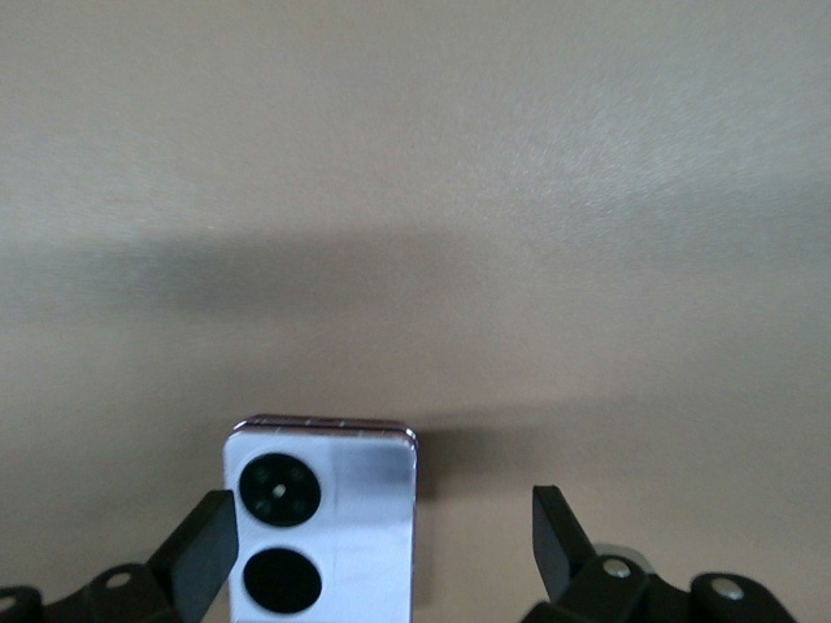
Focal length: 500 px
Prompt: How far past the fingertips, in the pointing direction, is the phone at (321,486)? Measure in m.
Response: approximately 0.027 m

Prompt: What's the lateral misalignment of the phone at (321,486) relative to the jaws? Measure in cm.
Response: left 2.6 cm

